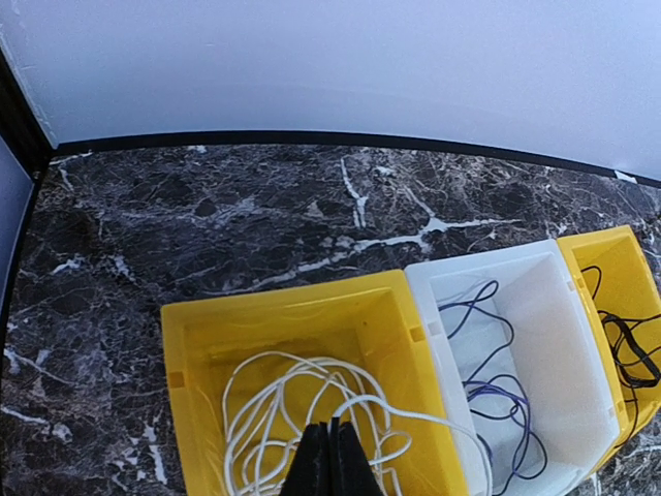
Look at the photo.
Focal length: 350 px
(1) How much farther than pixel x=450, y=297 is pixel x=69, y=126 from the camera (cm)?
Solution: 7.4 cm farther.
(2) Work out how far pixel x=26, y=234 is from the camera's viewpoint. [cm]
Solution: Close to 22.9 cm.
(3) Can you tell me whether pixel x=169, y=174 or pixel x=328, y=366 is closer to the camera?
Solution: It's pixel x=328, y=366.
(4) How far away from the viewer does pixel x=489, y=13 sit (cm)?
Solution: Pixel x=489, y=13 sits about 22.7 cm away.
